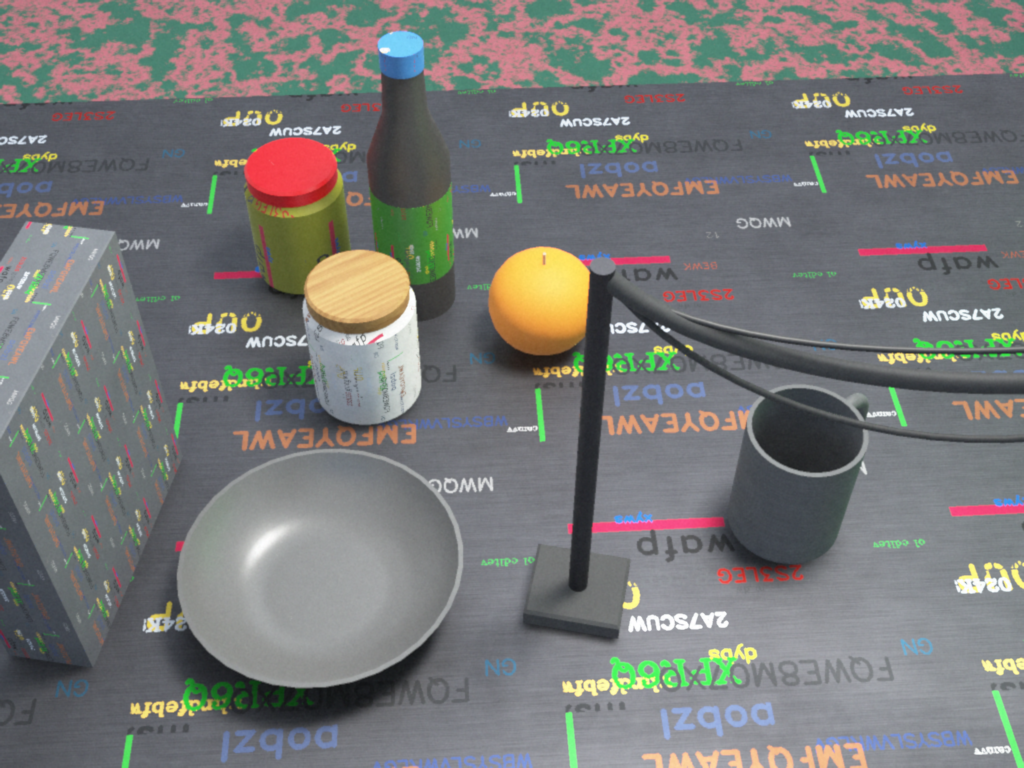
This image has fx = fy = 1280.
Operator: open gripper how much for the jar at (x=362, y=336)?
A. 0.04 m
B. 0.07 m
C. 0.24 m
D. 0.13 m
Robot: B.
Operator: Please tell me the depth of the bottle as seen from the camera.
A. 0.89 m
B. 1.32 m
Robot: A.
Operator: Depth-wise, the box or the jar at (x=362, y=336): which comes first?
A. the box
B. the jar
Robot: A.
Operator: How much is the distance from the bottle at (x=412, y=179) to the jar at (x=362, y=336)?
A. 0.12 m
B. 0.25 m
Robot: A.
